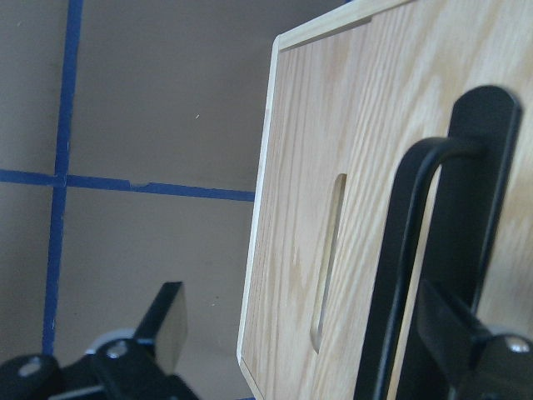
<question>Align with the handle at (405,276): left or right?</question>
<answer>right</answer>
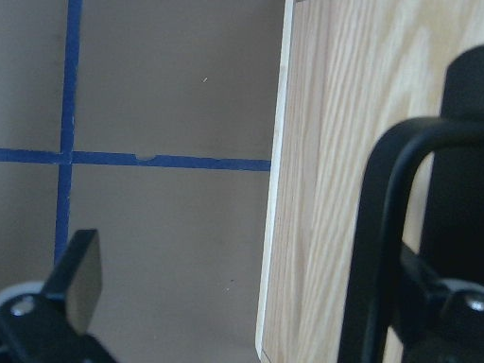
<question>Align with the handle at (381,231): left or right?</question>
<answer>right</answer>
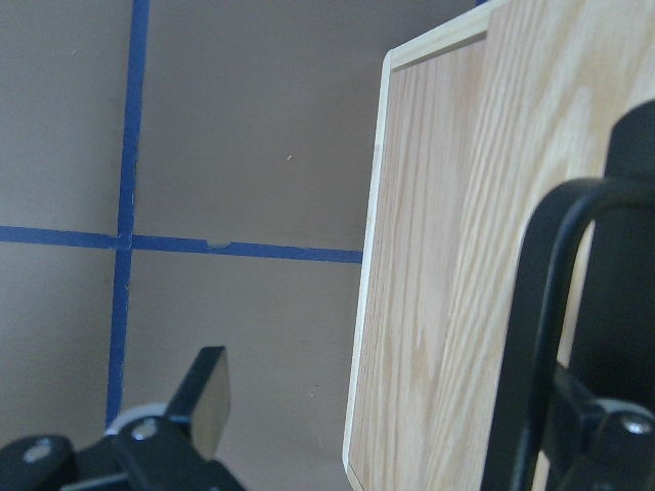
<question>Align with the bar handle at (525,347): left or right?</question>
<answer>right</answer>
